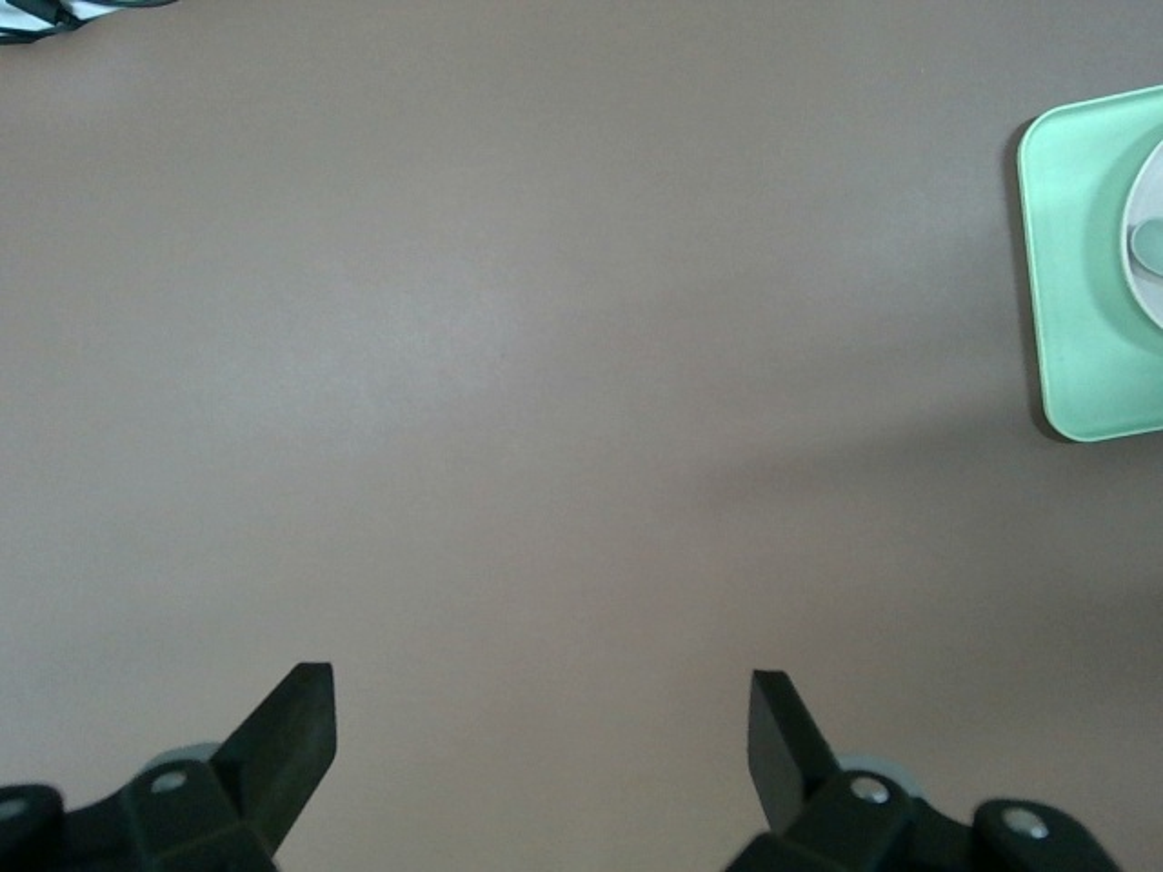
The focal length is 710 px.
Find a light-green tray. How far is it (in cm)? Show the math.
Pixel: (1083, 153)
Endpoints: (1090, 102), (1090, 440)
Apparent span = 440 − 102 = 338 px
Real span ≈ 26.4 cm
Depth = focal length × real span ÷ apparent span = 710 × 26.4 ÷ 338 = 55.5 cm
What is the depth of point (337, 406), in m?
0.613
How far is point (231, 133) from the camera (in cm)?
58.9
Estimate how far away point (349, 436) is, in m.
0.615
